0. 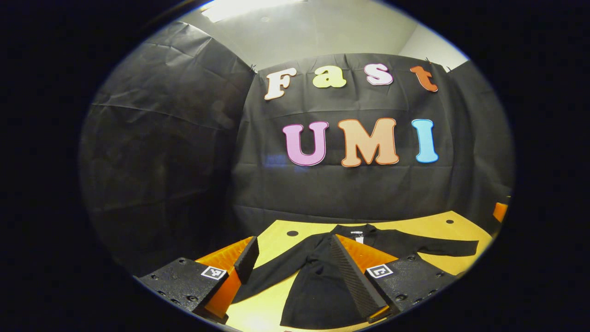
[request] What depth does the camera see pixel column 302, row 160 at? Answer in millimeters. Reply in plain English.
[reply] The camera depth at pixel column 302, row 160 is 868 mm.
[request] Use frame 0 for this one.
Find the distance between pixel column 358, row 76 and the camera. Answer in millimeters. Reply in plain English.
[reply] Relative to the camera, pixel column 358, row 76 sits at a depth of 667 mm.
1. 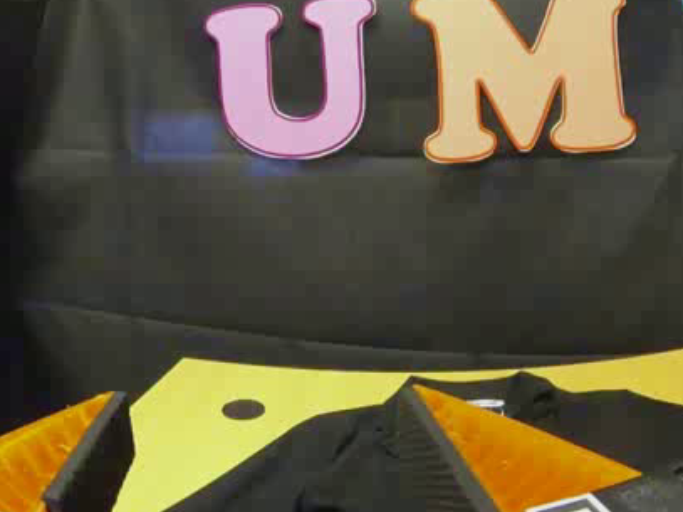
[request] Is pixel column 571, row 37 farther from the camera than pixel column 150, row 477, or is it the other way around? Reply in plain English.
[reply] Measured from the camera, the farther of pixel column 571, row 37 and pixel column 150, row 477 is pixel column 571, row 37.
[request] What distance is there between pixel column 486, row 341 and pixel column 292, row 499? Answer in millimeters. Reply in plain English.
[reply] Pixel column 486, row 341 and pixel column 292, row 499 are 465 mm apart.
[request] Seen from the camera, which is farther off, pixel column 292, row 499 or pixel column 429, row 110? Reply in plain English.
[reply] Of pixel column 292, row 499 and pixel column 429, row 110, the more distant from the viewpoint is pixel column 429, row 110.
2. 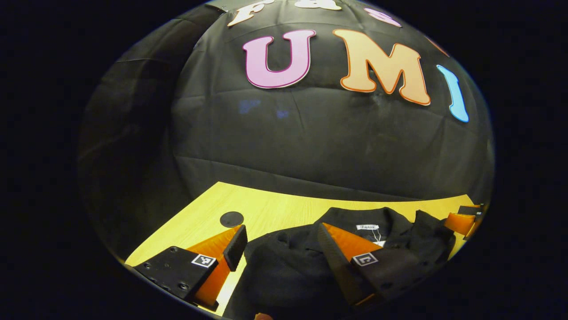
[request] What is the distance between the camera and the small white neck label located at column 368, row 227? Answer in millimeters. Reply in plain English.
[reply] From where the picture was taken, the small white neck label located at column 368, row 227 is about 216 mm away.
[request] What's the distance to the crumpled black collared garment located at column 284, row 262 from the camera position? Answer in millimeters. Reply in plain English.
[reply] In camera coordinates, the crumpled black collared garment located at column 284, row 262 has a depth of 154 mm.
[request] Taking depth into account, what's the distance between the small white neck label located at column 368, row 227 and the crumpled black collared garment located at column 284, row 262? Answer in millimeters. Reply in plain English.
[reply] The distance of the small white neck label located at column 368, row 227 from the crumpled black collared garment located at column 284, row 262 is about 181 mm.
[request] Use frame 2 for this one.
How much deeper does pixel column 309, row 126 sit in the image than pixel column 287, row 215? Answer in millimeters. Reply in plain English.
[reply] The depth gap between pixel column 287, row 215 and the farther pixel column 309, row 126 is 129 mm.
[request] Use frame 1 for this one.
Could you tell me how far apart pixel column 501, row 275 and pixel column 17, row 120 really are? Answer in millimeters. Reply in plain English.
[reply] Taking depth into account, pixel column 501, row 275 and pixel column 17, row 120 are 876 mm apart.
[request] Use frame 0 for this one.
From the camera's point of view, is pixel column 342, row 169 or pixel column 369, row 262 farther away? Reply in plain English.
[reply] Ranking pixel column 369, row 262 and pixel column 342, row 169 by depth, the farther comes out as pixel column 342, row 169.
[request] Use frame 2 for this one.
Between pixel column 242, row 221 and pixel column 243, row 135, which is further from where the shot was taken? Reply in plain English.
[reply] Between pixel column 242, row 221 and pixel column 243, row 135, the one that lies farther from the camera is pixel column 243, row 135.
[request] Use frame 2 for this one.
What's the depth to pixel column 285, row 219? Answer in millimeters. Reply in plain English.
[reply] Pixel column 285, row 219 lies at roughly 260 mm from the camera.
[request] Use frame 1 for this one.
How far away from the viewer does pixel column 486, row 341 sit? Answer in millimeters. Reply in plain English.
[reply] The camera sees pixel column 486, row 341 at a depth of 810 mm.
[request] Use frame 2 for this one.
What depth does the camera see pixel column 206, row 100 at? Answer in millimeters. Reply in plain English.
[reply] The photo places pixel column 206, row 100 at a depth of 490 mm.
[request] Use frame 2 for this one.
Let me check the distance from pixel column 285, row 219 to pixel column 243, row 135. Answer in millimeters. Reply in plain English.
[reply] The distance from pixel column 285, row 219 to pixel column 243, row 135 is 364 mm.
